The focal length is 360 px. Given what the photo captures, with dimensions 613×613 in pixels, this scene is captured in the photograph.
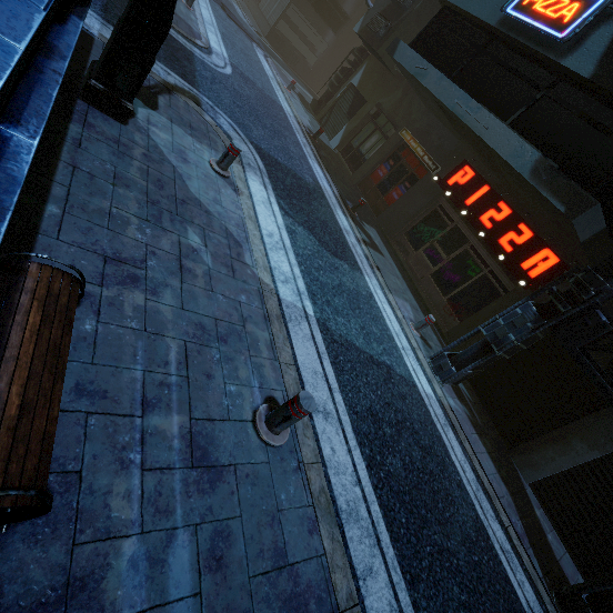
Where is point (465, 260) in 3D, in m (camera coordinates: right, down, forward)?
(5.13, -1.50, 11.18)

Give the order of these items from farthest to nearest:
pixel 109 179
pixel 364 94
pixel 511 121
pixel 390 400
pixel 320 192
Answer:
pixel 364 94, pixel 320 192, pixel 511 121, pixel 390 400, pixel 109 179

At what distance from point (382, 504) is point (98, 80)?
6709 mm

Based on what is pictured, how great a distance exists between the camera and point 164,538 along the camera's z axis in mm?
2612

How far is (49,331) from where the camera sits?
96.5 inches

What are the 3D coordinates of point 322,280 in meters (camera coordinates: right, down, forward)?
(0.33, -0.54, 7.09)

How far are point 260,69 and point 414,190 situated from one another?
961 cm

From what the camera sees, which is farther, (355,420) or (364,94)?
(364,94)

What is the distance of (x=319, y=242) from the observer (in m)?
8.21

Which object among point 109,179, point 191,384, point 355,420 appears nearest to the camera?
point 191,384

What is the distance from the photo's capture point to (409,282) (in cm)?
1183

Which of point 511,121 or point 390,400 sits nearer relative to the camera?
point 390,400

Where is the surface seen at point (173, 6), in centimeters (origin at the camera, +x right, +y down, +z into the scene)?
(-167, -381, 441)

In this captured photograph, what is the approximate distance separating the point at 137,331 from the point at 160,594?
2029mm

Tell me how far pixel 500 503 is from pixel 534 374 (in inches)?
140

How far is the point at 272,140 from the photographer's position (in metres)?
10.5

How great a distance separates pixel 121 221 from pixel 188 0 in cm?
1367

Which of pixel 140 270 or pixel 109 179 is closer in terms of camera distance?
pixel 140 270

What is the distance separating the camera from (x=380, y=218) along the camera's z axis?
1366cm

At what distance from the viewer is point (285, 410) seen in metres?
3.62

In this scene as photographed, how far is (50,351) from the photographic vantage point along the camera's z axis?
239 centimetres

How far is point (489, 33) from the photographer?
9.06 meters

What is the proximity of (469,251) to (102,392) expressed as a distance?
11.0 meters
